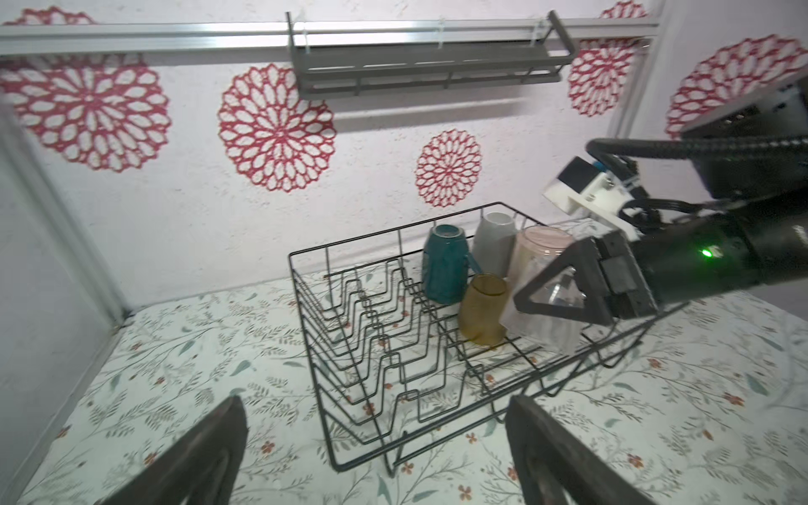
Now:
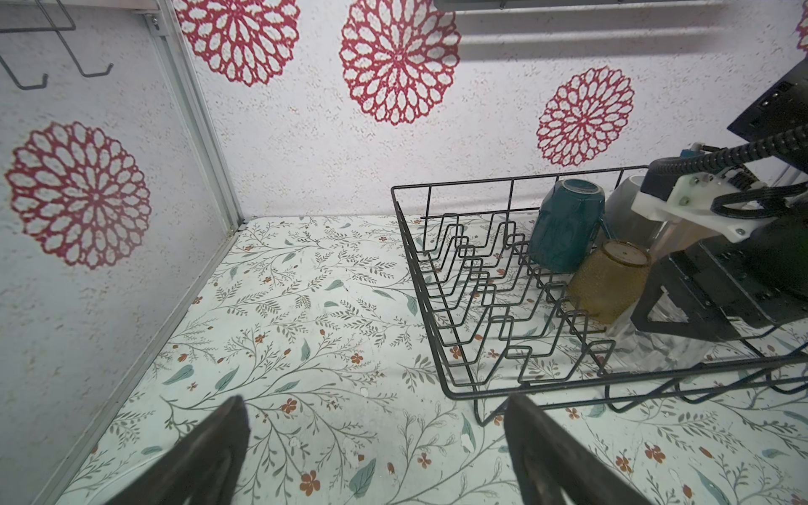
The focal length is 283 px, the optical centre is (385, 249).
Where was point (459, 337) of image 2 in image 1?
[366, 391]
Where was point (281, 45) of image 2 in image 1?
[152, 131]
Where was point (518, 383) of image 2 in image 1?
[420, 423]
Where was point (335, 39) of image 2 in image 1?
[212, 122]
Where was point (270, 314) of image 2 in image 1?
[164, 423]
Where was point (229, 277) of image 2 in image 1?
[109, 389]
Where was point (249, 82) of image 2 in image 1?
[118, 169]
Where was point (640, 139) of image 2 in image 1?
[493, 179]
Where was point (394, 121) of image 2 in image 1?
[287, 189]
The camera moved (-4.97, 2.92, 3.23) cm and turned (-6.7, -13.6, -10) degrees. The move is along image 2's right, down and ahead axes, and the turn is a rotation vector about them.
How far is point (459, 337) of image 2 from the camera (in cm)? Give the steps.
Same point in image 1: (366, 391)
Lens distortion: small, but non-square pixels can throw off triangulation
Estimated depth ~ 36.2 cm
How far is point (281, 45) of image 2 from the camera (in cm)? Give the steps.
Same point in image 1: (152, 131)
Lens distortion: small, but non-square pixels can throw off triangulation
Estimated depth ~ 46.1 cm
